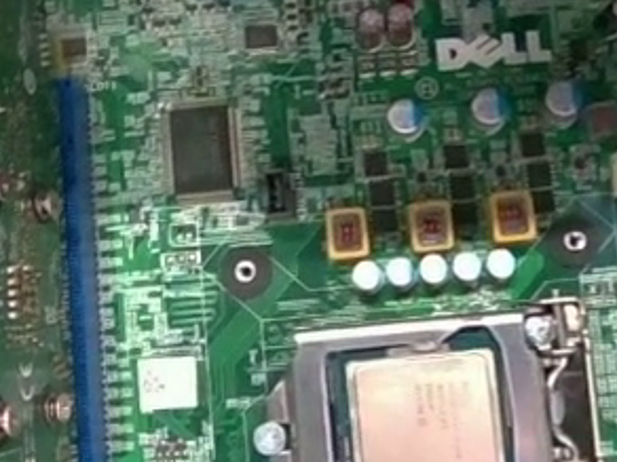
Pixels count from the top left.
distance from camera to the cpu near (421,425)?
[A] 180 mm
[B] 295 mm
[A] 180 mm

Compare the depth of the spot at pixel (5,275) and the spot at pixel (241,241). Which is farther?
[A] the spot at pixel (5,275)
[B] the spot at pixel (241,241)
[B] the spot at pixel (241,241)

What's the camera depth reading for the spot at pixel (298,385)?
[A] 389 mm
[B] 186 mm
[B] 186 mm

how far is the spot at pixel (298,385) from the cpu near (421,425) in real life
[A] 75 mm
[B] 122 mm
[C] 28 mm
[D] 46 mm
[C] 28 mm

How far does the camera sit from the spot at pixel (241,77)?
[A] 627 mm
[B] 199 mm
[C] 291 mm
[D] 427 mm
[B] 199 mm

